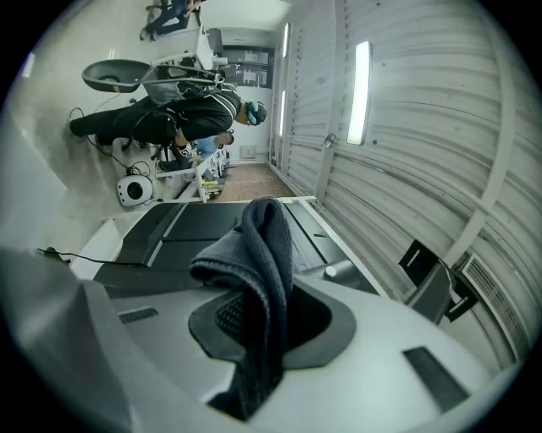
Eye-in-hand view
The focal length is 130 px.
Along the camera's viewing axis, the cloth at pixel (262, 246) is 8.5 cm out.
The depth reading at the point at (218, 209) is 49.1 cm.
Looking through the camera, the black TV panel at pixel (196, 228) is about 36.4 cm away.
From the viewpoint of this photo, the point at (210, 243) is 32.1 cm away.
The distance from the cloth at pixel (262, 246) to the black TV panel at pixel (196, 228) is 36.8 cm.
